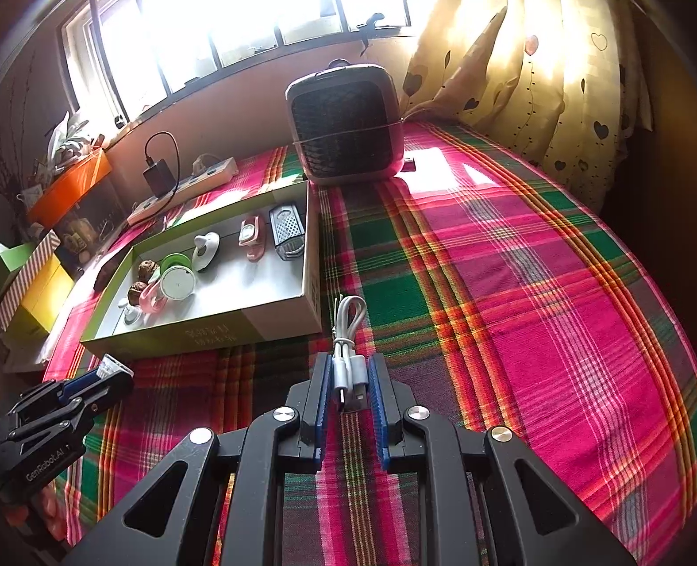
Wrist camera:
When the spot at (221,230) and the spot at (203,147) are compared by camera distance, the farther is the spot at (203,147).
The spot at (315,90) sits 218 mm from the camera.
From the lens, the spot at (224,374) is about 157 mm away.
